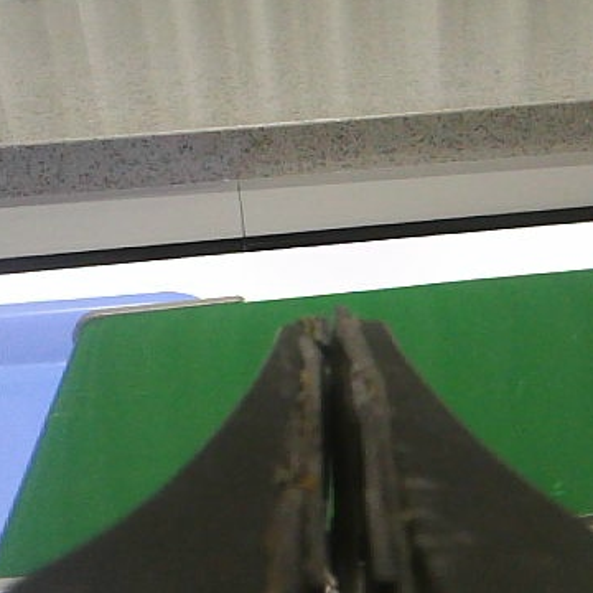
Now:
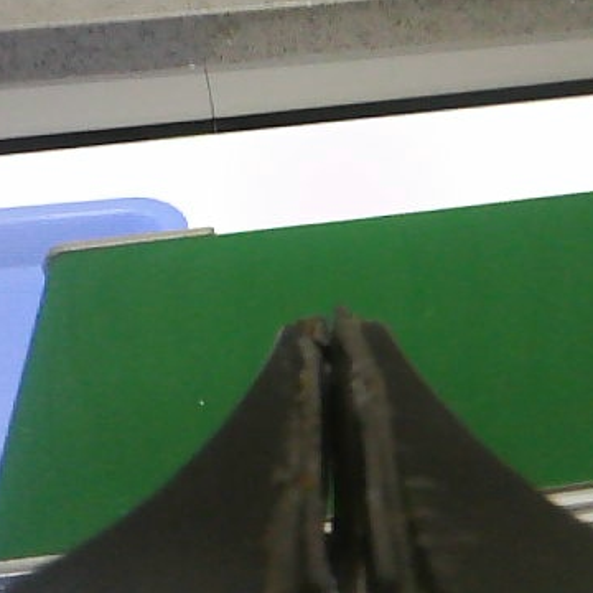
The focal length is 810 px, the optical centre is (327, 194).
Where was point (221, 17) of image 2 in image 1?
[255, 131]
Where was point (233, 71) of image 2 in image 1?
[264, 187]
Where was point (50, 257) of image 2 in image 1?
[79, 325]
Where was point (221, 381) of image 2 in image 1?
hidden
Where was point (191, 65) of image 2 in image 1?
[226, 179]
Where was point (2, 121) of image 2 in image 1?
[42, 234]
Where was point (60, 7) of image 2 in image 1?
[106, 126]
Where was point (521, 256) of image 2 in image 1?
[550, 320]
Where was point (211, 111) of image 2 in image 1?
[242, 229]
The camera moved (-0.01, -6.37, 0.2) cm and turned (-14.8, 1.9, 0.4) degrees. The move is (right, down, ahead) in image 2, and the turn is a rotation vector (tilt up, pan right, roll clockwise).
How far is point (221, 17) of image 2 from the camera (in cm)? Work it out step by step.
In image 1: (255, 131)
Lens distortion: small
Without the rotation = (255, 131) rotated by (14.8, -1.9, -0.4) degrees = (222, -89)
Parallax in y = -89 - 17 = -106 px
Pixels from centre = -89 - 194 = -283 px
Depth = (focal length * move down - pixels from centre * move ahead) / parallax = (810 * (-6.37) - (-283) * 0.2) / (-106) = (-5159.7 - (-56.6)) / (-106) = -5103.1 / (-106) = 48.1 cm
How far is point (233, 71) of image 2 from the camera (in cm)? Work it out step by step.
In image 1: (264, 187)
Lens distortion: small
Without the rotation = (264, 187) rotated by (14.8, -1.9, -0.4) degrees = (233, -27)
Parallax in y = -27 - 71 = -98 px
Pixels from centre = -27 - 194 = -221 px
Depth = (focal length * move down - pixels from centre * move ahead) / parallax = (810 * (-6.37) - (-221) * 0.2) / (-98) = (-5159.7 - (-44.2)) / (-98) = -5115.5 / (-98) = 52.2 cm
